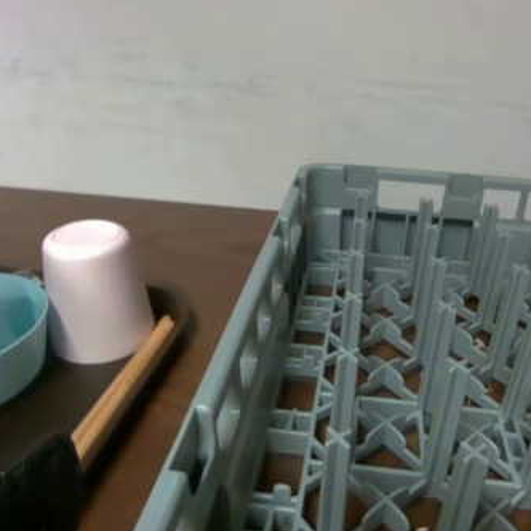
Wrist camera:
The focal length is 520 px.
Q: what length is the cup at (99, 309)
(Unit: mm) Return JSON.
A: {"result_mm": 99}
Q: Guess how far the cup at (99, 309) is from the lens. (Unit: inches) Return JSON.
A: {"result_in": 13.5}
